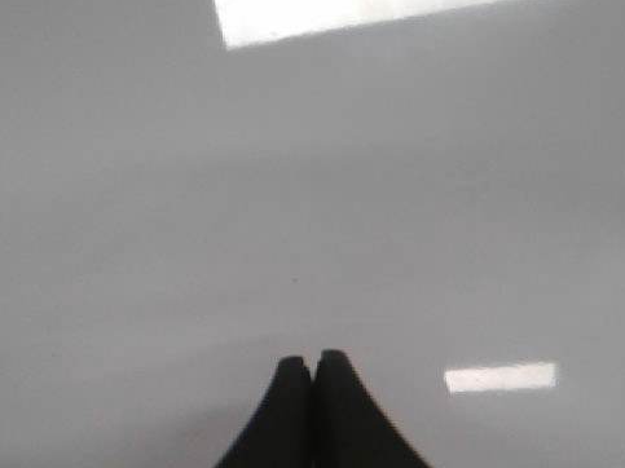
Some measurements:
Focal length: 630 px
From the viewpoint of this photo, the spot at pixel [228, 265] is 0.171 meters away.
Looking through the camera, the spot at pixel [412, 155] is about 0.165 meters away.
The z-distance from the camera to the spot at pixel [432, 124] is 0.164 meters.
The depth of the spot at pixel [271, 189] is 0.170 meters.
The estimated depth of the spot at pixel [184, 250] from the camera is 0.172 meters.
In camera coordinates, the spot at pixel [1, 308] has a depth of 0.174 meters.
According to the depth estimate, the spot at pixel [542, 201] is 0.165 meters from the camera.
